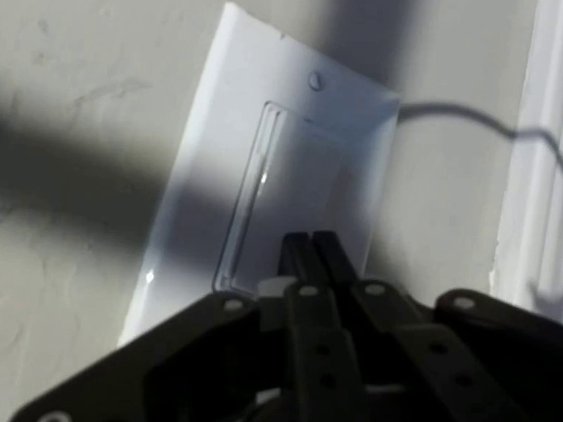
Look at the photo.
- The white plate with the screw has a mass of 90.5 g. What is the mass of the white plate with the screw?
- 90.5 g
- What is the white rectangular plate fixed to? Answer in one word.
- Wall
- is the surface at (20, 129) behind the rocker seen at (296, 177) depth-wise
- No.
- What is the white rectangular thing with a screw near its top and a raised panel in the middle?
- A light switch
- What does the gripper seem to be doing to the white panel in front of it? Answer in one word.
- Pressing
